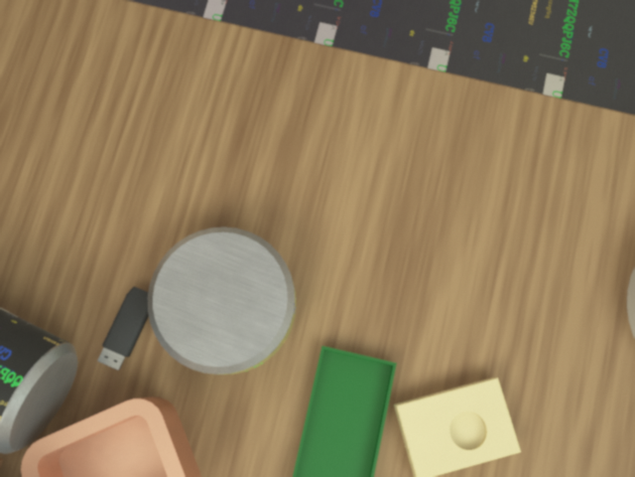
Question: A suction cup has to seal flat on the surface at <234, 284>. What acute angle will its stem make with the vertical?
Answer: approx. 0 deg

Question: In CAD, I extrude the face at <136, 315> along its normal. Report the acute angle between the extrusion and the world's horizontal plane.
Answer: approx. 89 deg

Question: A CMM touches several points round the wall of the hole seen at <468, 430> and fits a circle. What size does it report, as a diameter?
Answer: approx. 22 mm

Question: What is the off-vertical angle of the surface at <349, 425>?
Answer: approx. 90 deg

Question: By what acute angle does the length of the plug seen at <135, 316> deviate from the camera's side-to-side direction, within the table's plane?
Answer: approx. 67 deg

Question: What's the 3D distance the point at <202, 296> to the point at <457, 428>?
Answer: approx. 168 mm

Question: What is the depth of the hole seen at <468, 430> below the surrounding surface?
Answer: approx. 5 mm

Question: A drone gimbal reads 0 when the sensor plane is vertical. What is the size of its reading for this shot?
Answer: approx. 78 deg

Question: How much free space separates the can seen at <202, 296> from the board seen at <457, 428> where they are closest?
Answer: approx. 76 mm

